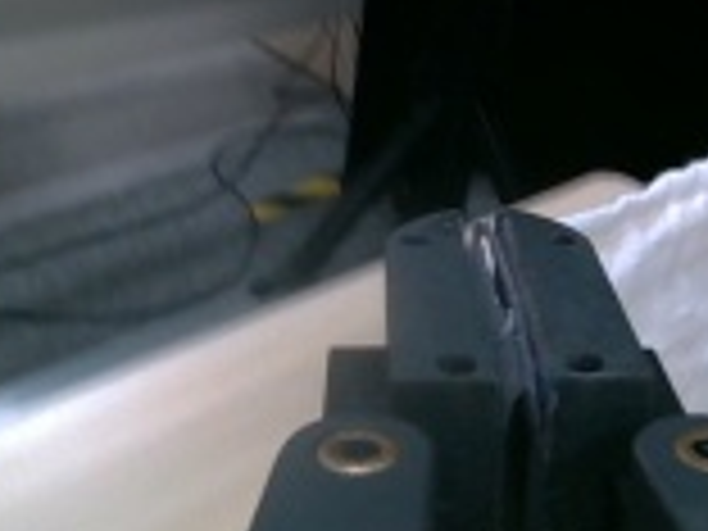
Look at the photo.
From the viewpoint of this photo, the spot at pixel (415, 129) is 5 ft away.
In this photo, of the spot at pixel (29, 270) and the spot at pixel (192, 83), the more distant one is the spot at pixel (192, 83).
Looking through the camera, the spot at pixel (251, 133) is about 7 ft away.
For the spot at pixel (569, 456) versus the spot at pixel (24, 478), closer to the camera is the spot at pixel (569, 456).
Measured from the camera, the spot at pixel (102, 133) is 6 ft away.
